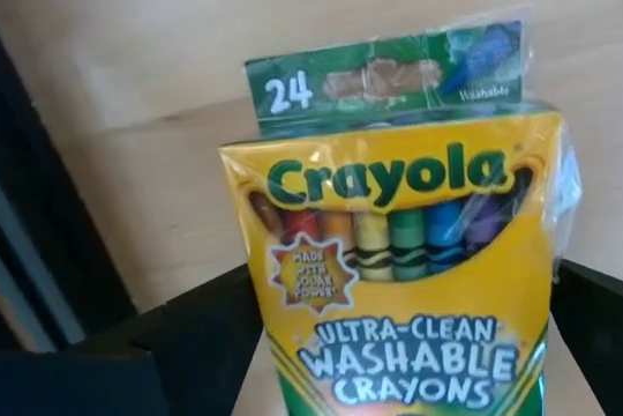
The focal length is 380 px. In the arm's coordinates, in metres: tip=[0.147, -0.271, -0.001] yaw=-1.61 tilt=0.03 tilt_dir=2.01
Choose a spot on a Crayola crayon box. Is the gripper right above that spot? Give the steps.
Crayola crayon box: at (395, 201)
Where the gripper would land: (400, 277)
Gap right in the image ≈ -0.004 m
Gap up in the image ≈ 0.030 m
Image right, in the arm's axes = (cos(yaw), sin(yaw)) = (cos(-1.61), sin(-1.61)) = (-0.039, -0.999)
Image up, in the arm's axes = (-sin(yaw), cos(yaw)) = (0.999, -0.039)
Move = gap right · image right + gap up · image up = -0.004 · (-0.039, -0.999) + 0.030 · (0.999, -0.039) = (0.030, 0.003) m
Target = tip + move = (0.147, -0.271) + (0.030, 0.003) = (0.177, -0.268) m
Length of the move = √(0.030² + 0.003²) = 0.030 m
Lined up (within 0.02 m)? 0.030 ≥ 0.02, so no
